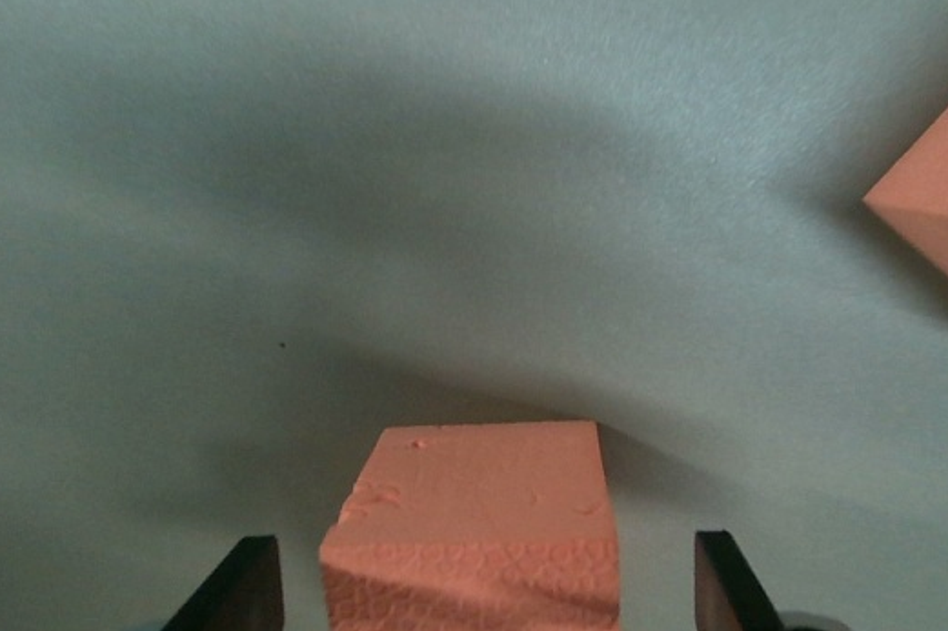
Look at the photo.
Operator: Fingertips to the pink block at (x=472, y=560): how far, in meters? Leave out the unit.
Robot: 0.029
